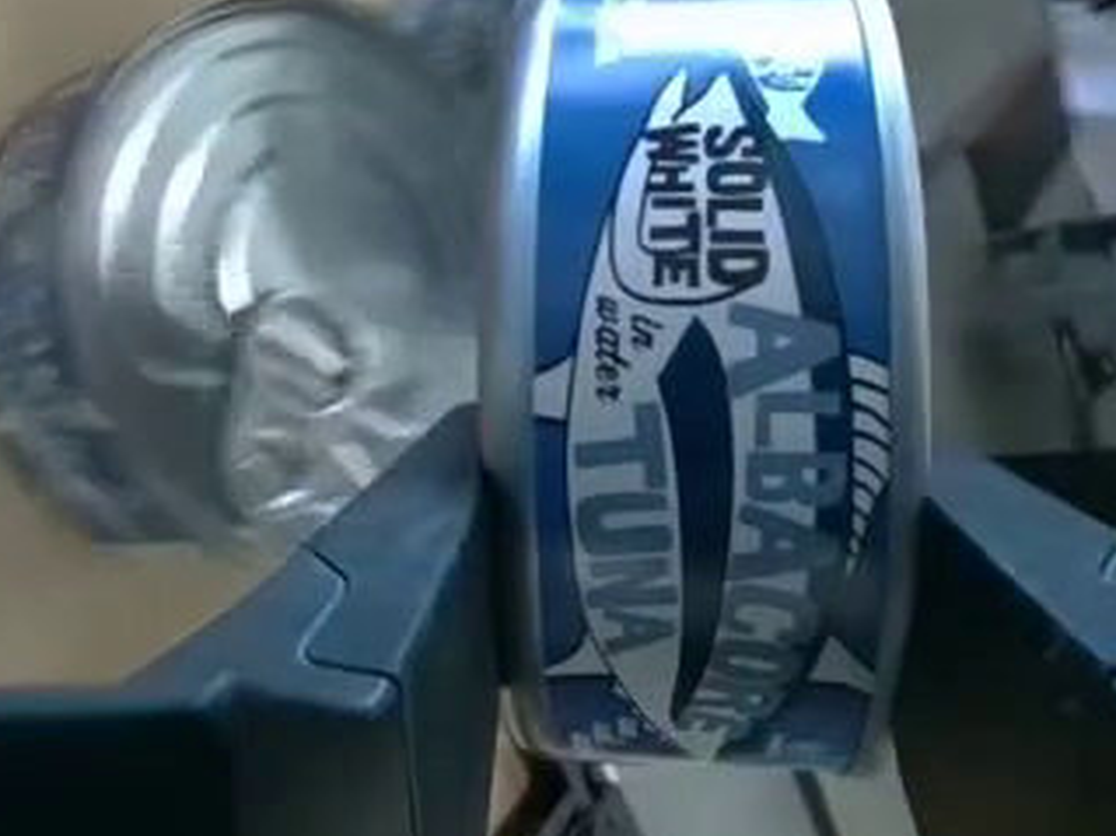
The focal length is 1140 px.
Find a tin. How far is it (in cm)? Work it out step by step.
Pixel: (701, 309)
Opposite edges: (485, 351), (926, 367)
Span in the image = √((926 - 485)² + (367 - 351)²) = 441 px
Actual span ≈ 3.3 cm
Distance = focal length · actual span / span in the image = 1140 · 3.3 / 441 = 8.5 cm
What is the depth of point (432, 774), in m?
0.066
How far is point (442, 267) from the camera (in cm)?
18.2
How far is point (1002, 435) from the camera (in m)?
3.680
